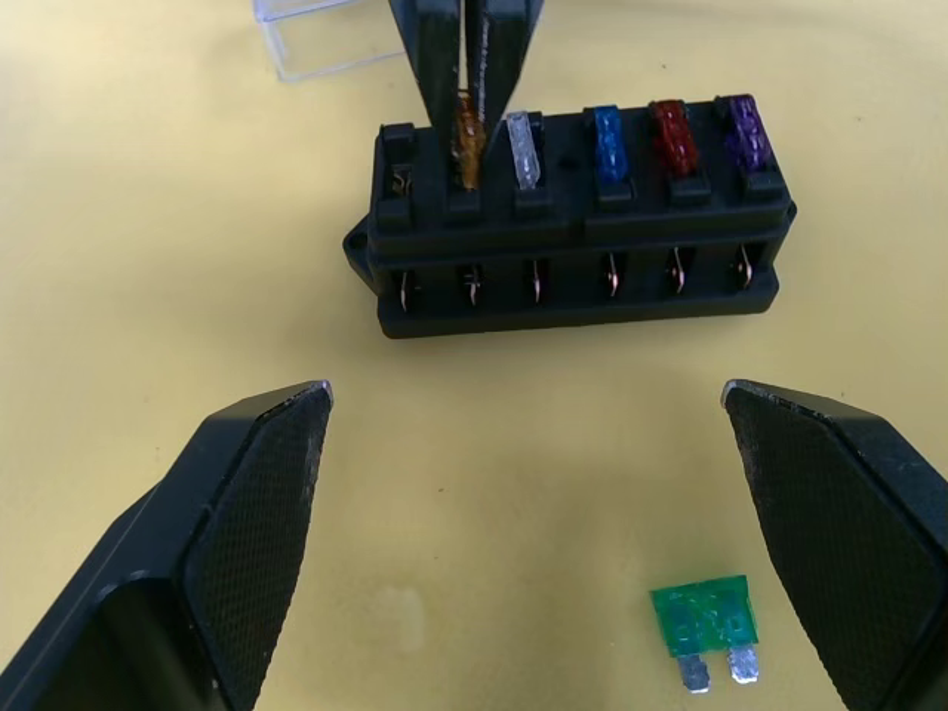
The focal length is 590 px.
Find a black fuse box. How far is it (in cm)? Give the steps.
Location: (578, 251)
Endpoints: (350, 233), (792, 202)
Size in pixels = sqrt((792 - 350)^2 + (233 - 202)^2) = 443 px
Physical size: about 10.5 cm
Depth = focal length * physical size / size in pixels = 590 * 10.5 / 443 = 14.0 cm
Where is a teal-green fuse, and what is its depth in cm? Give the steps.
Location: (705, 618)
Endpoints: (667, 643), (755, 627)
Size in pixels = sqrt((755 - 667)^2 + (643 - 627)^2) = 89 px
Physical size: about 1.6 cm
Depth = focal length * physical size / size in pixels = 590 * 1.6 / 89 = 10.6 cm
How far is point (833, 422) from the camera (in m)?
0.07
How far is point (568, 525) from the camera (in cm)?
12.3
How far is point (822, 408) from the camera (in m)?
0.08
